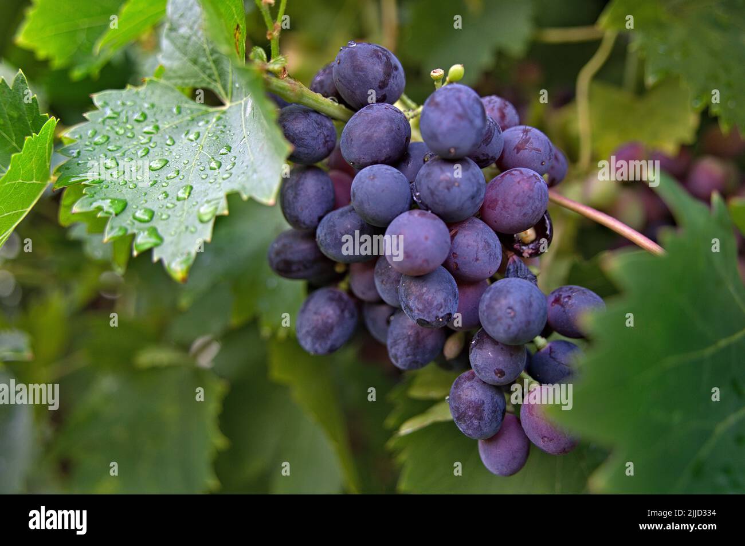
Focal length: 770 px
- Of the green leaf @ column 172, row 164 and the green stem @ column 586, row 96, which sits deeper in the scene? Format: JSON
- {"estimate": "green stem"}
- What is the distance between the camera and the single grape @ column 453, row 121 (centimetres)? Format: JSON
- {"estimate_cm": 18.9}
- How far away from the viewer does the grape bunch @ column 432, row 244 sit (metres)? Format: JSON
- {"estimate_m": 0.192}
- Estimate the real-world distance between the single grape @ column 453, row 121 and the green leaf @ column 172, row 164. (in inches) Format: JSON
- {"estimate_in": 3.2}
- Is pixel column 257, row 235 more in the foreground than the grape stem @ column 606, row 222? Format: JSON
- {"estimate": false}
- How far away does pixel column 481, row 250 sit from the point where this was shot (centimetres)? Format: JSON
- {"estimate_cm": 20.1}
